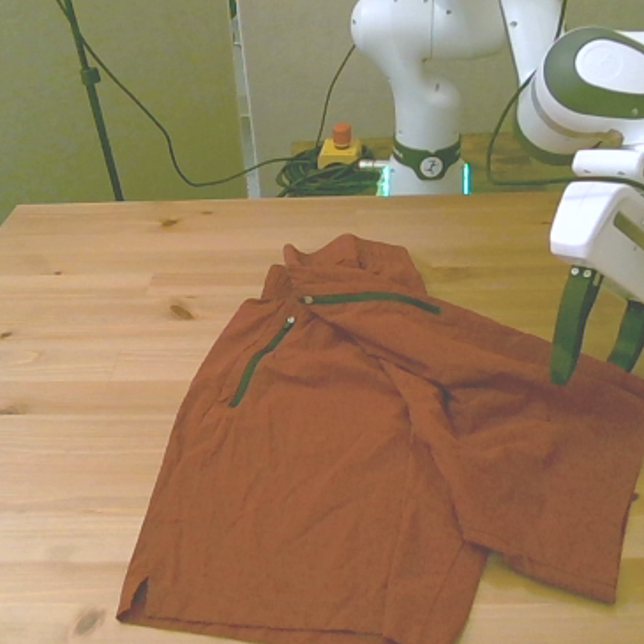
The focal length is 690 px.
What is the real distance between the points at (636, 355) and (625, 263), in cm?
10.2
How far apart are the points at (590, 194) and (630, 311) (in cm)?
15.1
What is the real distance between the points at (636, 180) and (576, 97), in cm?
9.4
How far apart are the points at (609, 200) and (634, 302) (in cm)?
14.3
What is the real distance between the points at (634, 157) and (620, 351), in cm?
19.1
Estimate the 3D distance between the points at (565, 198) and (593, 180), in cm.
2.7
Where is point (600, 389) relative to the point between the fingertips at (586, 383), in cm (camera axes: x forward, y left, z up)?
3.0, -2.5, -1.1
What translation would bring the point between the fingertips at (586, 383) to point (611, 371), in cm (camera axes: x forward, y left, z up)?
2.9, -3.4, 0.6
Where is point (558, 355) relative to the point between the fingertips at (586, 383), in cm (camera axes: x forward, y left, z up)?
-2.5, 3.4, 2.9
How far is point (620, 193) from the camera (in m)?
0.57
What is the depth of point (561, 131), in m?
0.66
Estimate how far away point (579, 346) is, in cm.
58.7
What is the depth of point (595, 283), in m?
0.59
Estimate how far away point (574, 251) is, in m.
0.57
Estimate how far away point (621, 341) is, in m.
0.65
